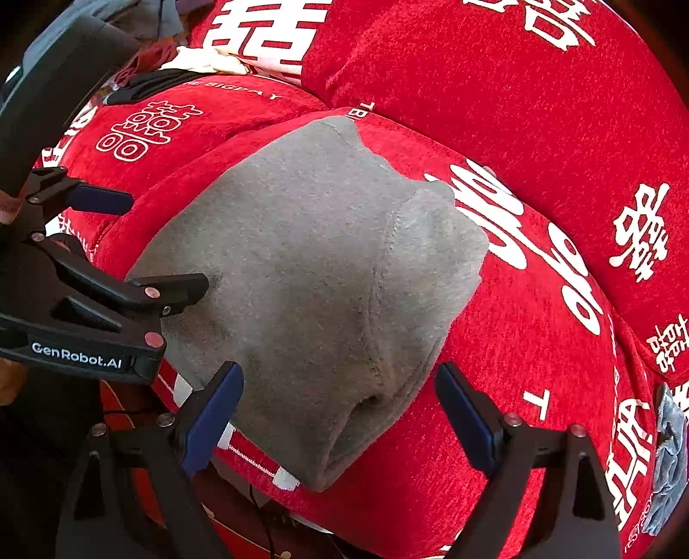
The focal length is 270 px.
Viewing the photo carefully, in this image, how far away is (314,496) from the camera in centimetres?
14.9

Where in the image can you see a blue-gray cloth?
[668, 465]

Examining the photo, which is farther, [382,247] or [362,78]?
[362,78]

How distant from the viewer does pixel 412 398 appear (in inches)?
5.19

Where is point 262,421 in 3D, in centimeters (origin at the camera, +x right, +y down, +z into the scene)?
(-3.9, 6.7, 12.2)

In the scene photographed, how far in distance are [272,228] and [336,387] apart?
10.6cm

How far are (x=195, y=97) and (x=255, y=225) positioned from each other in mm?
429

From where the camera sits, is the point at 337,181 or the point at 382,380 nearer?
the point at 382,380

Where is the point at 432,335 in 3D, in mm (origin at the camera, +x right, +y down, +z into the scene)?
(53, 25, 143)

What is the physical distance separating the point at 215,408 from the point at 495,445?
0.306 feet

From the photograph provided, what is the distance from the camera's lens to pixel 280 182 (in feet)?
0.605

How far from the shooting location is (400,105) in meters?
0.360

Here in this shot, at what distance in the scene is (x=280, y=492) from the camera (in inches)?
6.19

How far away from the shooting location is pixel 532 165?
11.57 inches

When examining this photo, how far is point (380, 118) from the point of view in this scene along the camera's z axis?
389 millimetres

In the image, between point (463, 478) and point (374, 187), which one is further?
point (374, 187)

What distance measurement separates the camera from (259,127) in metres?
0.364

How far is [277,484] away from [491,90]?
0.530m
